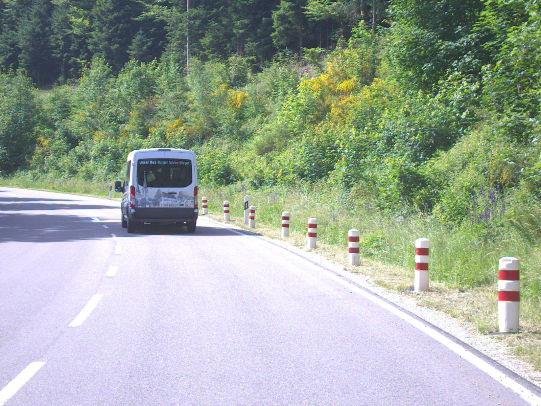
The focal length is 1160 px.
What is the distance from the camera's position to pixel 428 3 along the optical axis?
1607 inches

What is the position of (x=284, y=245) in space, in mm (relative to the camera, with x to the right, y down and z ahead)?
(323, 987, 27162)

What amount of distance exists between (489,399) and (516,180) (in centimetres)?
1571

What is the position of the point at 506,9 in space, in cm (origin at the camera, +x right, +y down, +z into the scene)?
(790, -644, 3875)

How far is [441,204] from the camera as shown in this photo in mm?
29662

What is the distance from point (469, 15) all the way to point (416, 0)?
198 cm

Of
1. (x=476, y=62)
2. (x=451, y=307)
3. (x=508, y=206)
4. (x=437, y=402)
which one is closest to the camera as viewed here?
(x=437, y=402)

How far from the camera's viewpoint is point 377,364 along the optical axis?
389 inches

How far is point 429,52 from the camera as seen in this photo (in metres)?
40.0

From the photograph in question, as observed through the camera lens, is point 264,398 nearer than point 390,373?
Yes

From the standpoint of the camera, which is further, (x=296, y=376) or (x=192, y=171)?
(x=192, y=171)

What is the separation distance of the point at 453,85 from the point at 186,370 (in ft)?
93.5

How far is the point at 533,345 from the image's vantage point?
10.6 m

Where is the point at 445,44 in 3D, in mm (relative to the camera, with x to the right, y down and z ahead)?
(6020, -5399, 39765)

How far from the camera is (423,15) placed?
134 ft

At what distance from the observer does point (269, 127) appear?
7820 cm

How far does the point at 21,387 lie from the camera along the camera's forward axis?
28.5 ft

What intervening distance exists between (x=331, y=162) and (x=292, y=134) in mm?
21366

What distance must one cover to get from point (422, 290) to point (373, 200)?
17136 mm

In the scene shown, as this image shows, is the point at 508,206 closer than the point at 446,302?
No

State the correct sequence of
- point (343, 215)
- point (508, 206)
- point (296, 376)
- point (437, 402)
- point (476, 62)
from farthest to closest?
point (476, 62) → point (343, 215) → point (508, 206) → point (296, 376) → point (437, 402)

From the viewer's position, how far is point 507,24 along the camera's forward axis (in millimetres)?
36148

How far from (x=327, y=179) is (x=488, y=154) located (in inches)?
804
